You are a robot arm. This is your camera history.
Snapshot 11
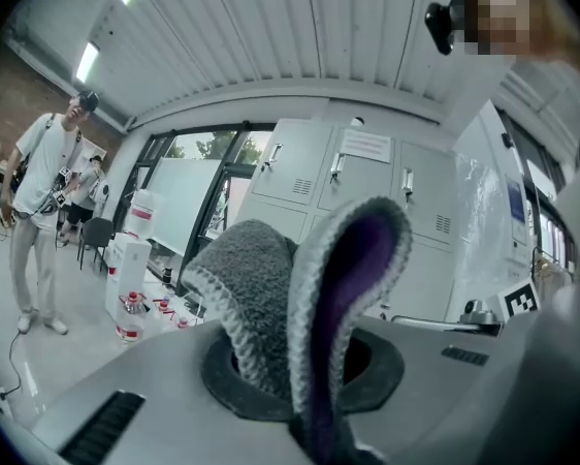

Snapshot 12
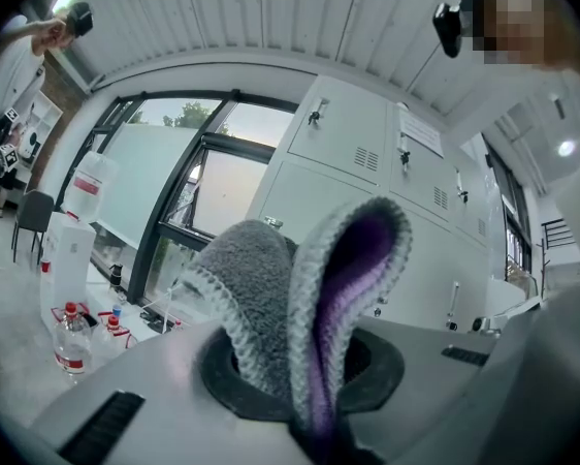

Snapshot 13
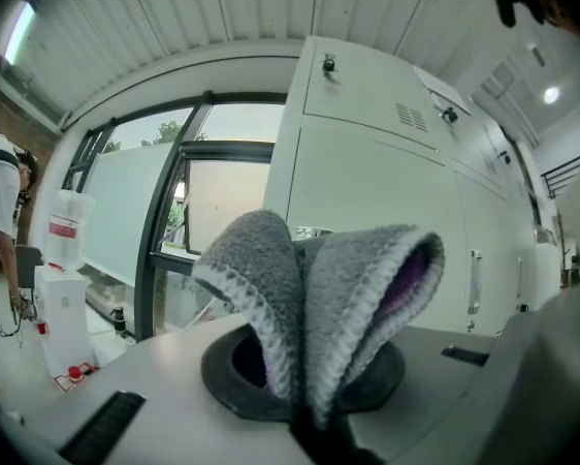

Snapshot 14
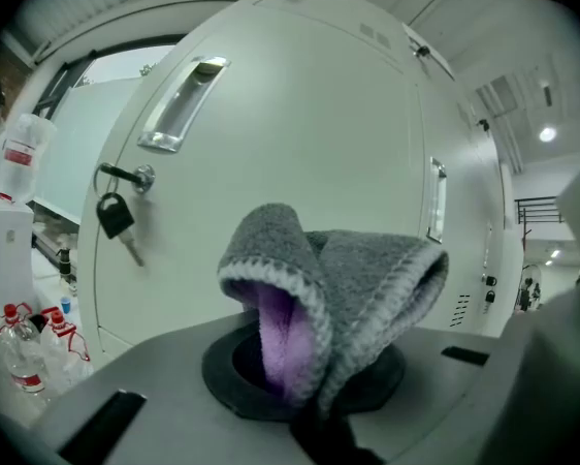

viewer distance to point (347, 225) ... 0.120 m.
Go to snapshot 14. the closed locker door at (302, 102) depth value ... 0.111 m.
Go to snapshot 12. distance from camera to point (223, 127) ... 1.331 m.
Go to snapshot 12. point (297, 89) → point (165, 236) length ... 1.728 m.
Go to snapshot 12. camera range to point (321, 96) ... 0.422 m.
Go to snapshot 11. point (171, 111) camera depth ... 1.789 m.
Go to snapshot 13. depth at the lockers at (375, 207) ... 0.177 m.
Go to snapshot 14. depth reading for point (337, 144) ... 0.118 m.
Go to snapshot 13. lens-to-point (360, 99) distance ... 0.214 m.
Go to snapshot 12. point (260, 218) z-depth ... 0.336 m.
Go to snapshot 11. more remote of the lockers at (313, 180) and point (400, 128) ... Point (400, 128).
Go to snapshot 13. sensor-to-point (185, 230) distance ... 1.187 m.
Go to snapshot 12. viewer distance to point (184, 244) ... 1.003 m.
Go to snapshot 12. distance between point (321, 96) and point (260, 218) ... 0.471 m.
